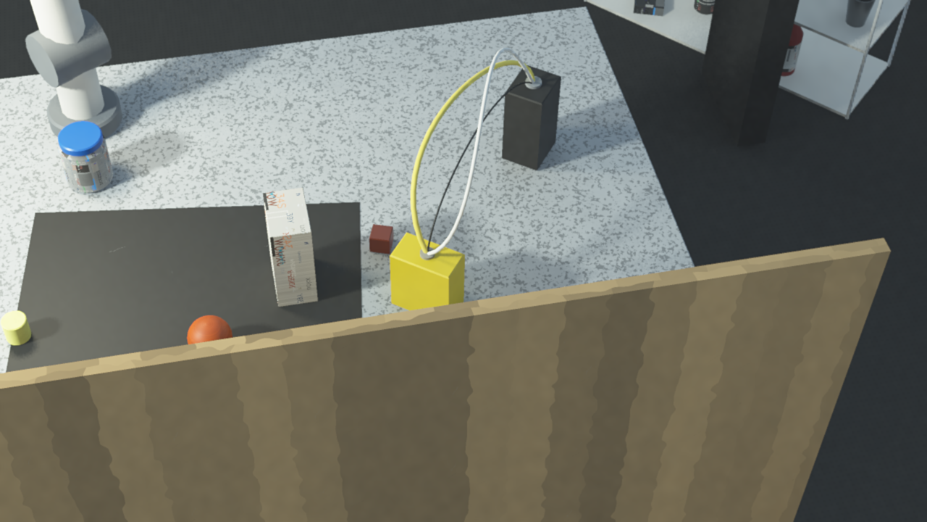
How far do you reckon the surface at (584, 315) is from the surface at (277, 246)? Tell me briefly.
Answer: Straight line: 0.7 metres.
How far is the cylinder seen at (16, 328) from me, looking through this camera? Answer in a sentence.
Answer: It's about 2.2 metres away.
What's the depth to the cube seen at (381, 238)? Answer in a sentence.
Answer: It's about 2.3 metres away.
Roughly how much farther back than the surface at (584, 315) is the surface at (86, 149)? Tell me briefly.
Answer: 0.7 metres more distance.
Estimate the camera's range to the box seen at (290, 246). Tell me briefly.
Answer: 2.1 metres.
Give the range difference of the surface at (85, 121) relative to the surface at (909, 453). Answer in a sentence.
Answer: I'd say -0.7 metres.
